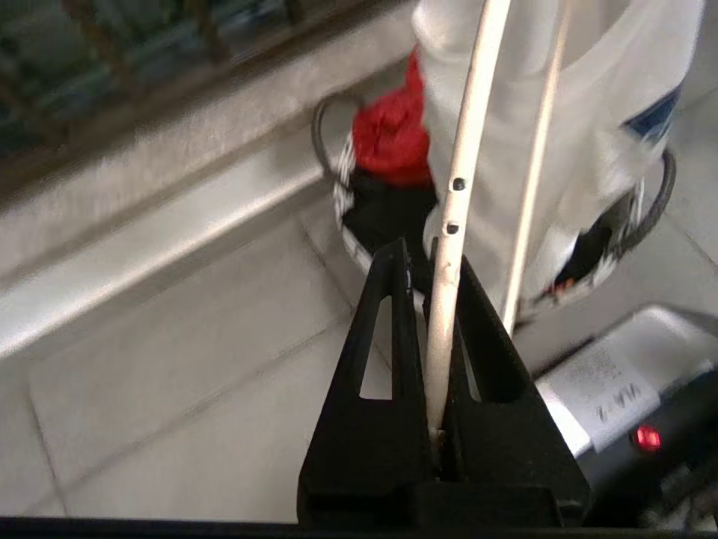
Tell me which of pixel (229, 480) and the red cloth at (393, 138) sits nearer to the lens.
the red cloth at (393, 138)
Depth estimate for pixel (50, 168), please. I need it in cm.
71.0 cm
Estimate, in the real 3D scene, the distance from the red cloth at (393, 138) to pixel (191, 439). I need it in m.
0.584 m
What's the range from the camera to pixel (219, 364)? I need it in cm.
85.3 cm
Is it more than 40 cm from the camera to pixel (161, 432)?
yes
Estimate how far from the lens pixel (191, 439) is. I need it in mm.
807 mm
